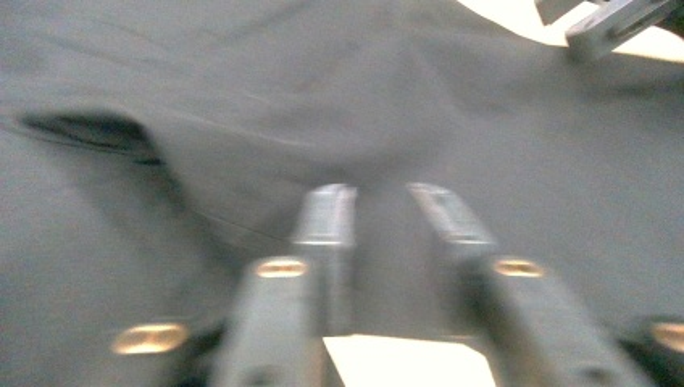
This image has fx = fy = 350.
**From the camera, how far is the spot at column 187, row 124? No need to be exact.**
16 centimeters

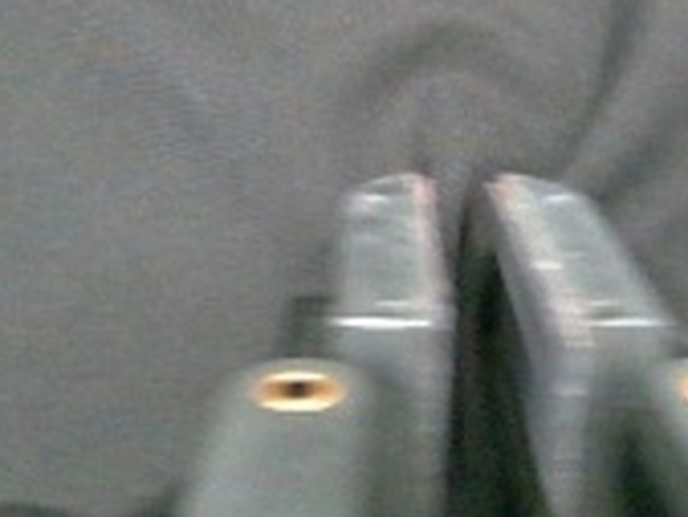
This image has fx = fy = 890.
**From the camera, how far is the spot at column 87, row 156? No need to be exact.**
13 centimeters

